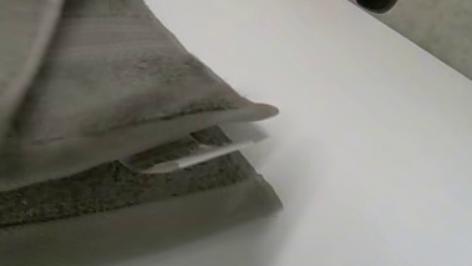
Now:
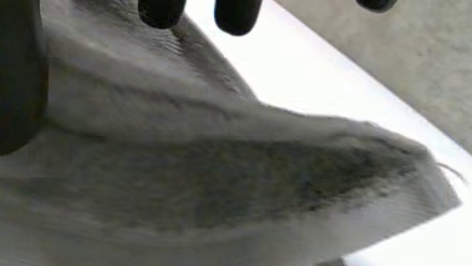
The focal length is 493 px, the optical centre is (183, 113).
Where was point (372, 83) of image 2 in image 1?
out of view
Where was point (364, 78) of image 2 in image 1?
out of view
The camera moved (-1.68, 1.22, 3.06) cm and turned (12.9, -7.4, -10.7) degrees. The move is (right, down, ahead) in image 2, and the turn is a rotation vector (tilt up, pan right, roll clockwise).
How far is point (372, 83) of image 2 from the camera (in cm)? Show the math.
In image 1: out of view, so can't triangulate
Depth by eye: about 60.6 cm
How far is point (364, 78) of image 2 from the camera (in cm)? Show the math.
In image 1: out of view, so can't triangulate
Depth by eye: about 61.0 cm
